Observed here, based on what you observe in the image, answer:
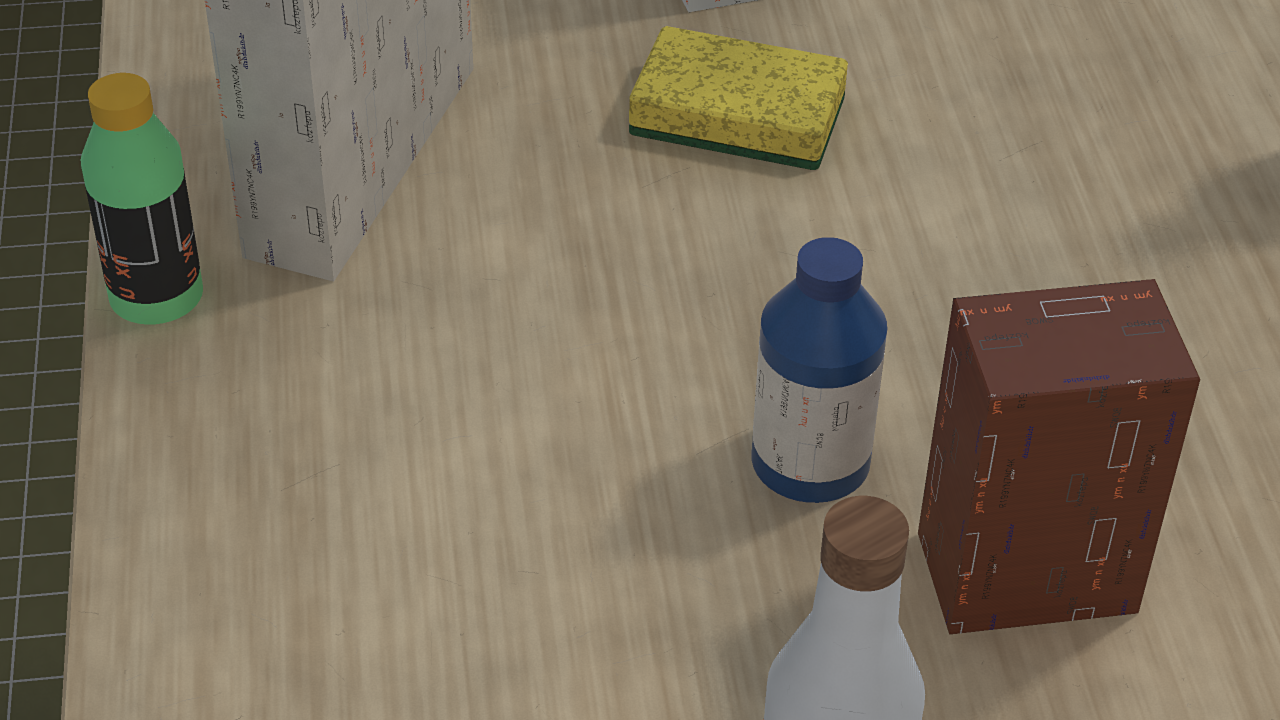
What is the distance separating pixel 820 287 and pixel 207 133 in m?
0.44

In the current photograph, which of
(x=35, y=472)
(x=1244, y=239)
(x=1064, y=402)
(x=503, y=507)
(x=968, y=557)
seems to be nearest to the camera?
(x=1064, y=402)

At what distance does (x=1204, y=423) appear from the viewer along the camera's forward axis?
1.16m

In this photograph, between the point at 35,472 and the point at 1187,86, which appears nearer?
the point at 1187,86

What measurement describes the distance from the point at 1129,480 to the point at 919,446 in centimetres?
16.3

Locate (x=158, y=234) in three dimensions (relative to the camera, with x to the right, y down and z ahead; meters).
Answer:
(-0.244, -0.064, 1.163)

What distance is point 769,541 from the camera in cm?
110.3

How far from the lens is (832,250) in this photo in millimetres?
1052

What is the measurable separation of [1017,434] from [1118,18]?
0.52 metres

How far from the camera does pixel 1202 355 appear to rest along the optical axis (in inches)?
47.16

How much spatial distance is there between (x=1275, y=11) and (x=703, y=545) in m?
0.57

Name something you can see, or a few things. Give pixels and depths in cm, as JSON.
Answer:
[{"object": "box", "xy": [1053, 453], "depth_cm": 98.3}, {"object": "bottle", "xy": [818, 377], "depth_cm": 106.0}]

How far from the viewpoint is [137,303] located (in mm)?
1193

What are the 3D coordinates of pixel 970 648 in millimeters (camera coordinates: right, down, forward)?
(153, 133, 1059)

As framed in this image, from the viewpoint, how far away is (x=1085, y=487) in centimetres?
100.3

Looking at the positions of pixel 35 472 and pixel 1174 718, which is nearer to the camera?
pixel 1174 718

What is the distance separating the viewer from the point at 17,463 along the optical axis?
2.30m

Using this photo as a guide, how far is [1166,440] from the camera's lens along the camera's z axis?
98.9 centimetres
